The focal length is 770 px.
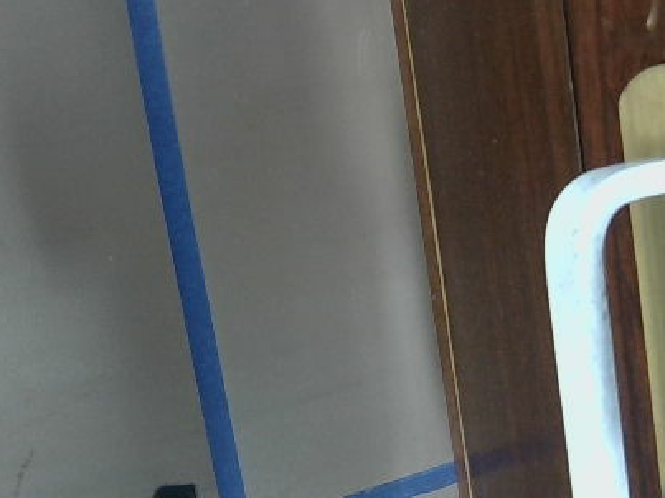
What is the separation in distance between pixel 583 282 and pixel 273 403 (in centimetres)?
17.3

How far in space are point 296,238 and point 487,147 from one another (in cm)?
8.8

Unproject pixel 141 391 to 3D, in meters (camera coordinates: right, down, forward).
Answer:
(-0.071, 0.053, 0.290)

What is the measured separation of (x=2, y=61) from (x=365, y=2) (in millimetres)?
136

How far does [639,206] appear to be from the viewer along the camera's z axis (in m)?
0.181

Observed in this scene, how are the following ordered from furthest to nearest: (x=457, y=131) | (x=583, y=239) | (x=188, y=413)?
(x=188, y=413)
(x=457, y=131)
(x=583, y=239)

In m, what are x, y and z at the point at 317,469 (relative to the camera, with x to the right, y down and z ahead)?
(-0.006, 0.089, 0.313)

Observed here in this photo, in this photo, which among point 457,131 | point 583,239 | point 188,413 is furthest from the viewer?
point 188,413

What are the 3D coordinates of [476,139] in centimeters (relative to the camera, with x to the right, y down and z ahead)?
(5.0, -3.8, 26.1)

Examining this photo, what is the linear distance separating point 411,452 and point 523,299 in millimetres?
107

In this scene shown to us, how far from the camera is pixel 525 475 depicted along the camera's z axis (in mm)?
273

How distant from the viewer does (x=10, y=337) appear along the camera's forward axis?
0.903 feet

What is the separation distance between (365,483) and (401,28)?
18.6 cm

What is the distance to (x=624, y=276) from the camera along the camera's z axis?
19.5 centimetres

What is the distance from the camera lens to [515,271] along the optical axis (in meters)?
0.252

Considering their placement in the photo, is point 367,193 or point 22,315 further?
point 367,193

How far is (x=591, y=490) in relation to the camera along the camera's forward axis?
0.552ft

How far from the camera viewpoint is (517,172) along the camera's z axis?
0.783ft

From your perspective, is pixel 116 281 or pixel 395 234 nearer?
pixel 116 281

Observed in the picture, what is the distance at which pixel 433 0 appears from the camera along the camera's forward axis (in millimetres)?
272

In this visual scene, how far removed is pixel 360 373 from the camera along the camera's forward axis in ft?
1.036

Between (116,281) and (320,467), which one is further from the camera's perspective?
(320,467)

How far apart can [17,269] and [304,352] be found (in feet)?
0.361
